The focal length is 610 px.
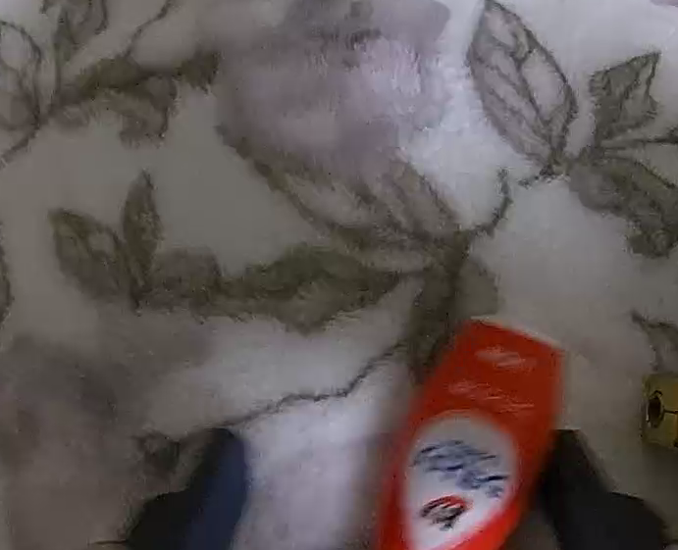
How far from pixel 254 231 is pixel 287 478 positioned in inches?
2.14

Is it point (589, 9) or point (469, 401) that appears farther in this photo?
point (589, 9)

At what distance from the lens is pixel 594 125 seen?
13.8cm

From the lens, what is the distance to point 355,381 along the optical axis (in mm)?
126

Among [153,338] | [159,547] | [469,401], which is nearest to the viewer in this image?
[159,547]

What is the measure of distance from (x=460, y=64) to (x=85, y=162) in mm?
96

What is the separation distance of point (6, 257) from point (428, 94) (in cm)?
11.2

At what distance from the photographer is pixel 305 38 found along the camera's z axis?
0.14m

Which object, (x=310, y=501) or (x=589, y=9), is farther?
(x=589, y=9)

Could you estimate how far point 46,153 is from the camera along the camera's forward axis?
0.461 ft

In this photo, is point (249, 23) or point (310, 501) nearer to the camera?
point (310, 501)

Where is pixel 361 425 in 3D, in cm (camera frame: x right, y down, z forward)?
(0.5, 3.2, 12.4)

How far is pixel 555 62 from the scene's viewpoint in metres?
0.14

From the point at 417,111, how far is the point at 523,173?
29 mm

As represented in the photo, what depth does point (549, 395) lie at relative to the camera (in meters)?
0.11

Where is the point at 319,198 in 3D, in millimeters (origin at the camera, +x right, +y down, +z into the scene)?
(-5, -17, 135)

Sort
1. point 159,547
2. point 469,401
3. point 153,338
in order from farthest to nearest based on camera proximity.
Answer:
point 153,338 → point 469,401 → point 159,547

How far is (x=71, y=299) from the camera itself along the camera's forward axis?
132 millimetres

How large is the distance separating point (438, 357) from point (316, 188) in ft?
0.15

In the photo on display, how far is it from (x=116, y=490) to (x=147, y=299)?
4.4 centimetres

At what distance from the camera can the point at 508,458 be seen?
0.10 metres

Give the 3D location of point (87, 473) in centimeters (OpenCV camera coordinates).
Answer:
(-5.7, 4.4, 12.2)

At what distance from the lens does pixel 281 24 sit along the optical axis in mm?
146
